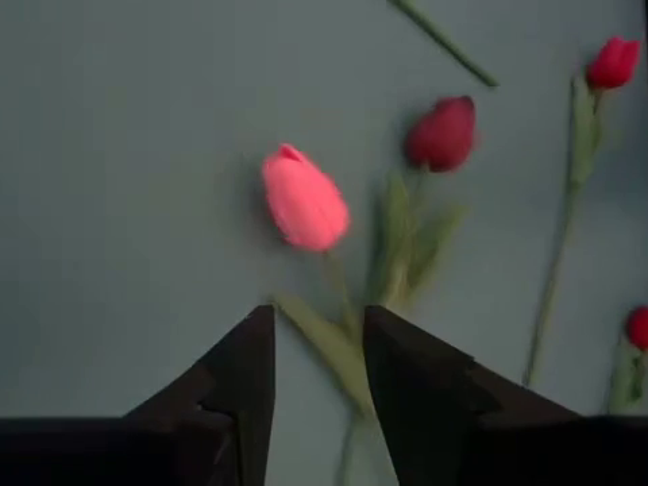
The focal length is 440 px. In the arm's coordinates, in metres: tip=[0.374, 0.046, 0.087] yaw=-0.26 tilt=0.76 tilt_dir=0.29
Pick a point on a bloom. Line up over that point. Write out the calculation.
Bloom: at (309, 209)
Spot straight below the gripper: (170, 297)
Error right in the picture ≈ 0.048 m
Error up in the picture ≈ 0.037 m
Picture right, in the arm's axes = (cos(yaw), sin(yaw)) = (cos(-0.26), sin(-0.26)) = (0.966, -0.257)
Picture up, in the arm's axes = (-sin(yaw), cos(yaw)) = (0.257, 0.966)
Move = error right * picture right + error up * picture up = 0.048 * (0.966, -0.257) + 0.037 * (0.257, 0.966) = (0.056, 0.023) m
Target = tip + move = (0.374, 0.046) + (0.056, 0.023) = (0.430, 0.069) m
Length of the move = sqrt(0.056^2 + 0.023^2) = 0.061 m
Lined up before the move (within 0.02 m)? 0.061 >= 0.02, so no
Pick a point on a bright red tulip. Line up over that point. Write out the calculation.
Bright red tulip: at (612, 68)
Spot straight below the gripper: (170, 297)
Error right in the picture ≈ 0.402 m
Error up in the picture ≈ 0.186 m
Picture right, in the arm's axes = (cos(yaw), sin(yaw)) = (cos(-0.26), sin(-0.26)) = (0.966, -0.257)
Picture up, in the arm's axes = (-sin(yaw), cos(yaw)) = (0.257, 0.966)
Move = error right * picture right + error up * picture up = 0.402 * (0.966, -0.257) + 0.186 * (0.257, 0.966) = (0.436, 0.076) m
Target = tip + move = (0.374, 0.046) + (0.436, 0.076) = (0.810, 0.122) m
Length of the move = sqrt(0.436^2 + 0.076^2) = 0.443 m
Lined up before the move (within 0.02 m)? 0.443 >= 0.02, so no
